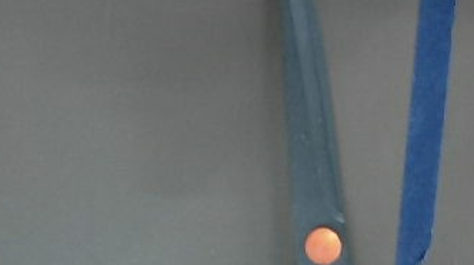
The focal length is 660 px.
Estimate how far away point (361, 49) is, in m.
0.18
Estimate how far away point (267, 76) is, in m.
0.18
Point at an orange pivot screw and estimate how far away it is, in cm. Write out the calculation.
Position in the image: (321, 244)
Endpoints: (304, 246), (341, 246)
Size in the image = 341 - 304 = 37 px
Actual size ~ 1.0 cm
Distance = focal length * actual size / size in the image = 660 * 1.0 / 37 = 17.8 cm
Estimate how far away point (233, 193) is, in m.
0.18
